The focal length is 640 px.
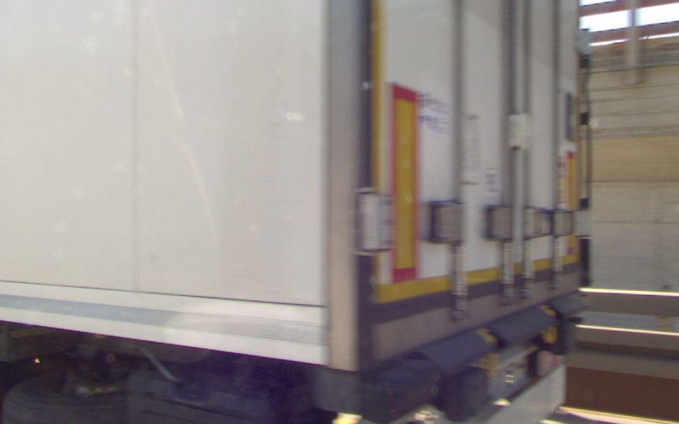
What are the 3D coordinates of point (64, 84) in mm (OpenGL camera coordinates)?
(-1014, 451, -2405)

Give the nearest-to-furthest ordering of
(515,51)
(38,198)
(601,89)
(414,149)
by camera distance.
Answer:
1. (414,149)
2. (515,51)
3. (38,198)
4. (601,89)

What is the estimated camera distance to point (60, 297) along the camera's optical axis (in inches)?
93.2

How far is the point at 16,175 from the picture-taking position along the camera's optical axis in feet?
8.39

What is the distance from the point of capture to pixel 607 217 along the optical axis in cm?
312

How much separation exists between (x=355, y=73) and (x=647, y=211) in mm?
8786

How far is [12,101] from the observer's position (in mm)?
2586

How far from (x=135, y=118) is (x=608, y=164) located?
225 cm

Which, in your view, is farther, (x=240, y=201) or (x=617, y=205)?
(x=617, y=205)

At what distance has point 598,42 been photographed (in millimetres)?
3112

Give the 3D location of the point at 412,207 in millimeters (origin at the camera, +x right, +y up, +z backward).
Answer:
(169, 10, -1481)

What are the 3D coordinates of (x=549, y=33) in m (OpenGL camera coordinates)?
(0.77, 0.63, -2.36)

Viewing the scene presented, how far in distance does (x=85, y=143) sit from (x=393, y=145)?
4.34 ft

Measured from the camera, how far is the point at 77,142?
2360mm

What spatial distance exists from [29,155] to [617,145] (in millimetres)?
2898

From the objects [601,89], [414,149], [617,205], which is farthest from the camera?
[617,205]

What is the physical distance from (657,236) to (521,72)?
26.8ft

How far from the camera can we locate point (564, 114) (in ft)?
8.01

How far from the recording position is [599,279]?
10.3ft

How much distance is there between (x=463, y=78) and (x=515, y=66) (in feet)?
1.79

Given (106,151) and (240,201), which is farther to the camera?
(106,151)

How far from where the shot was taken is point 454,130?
157 centimetres

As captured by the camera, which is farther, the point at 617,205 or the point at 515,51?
the point at 617,205
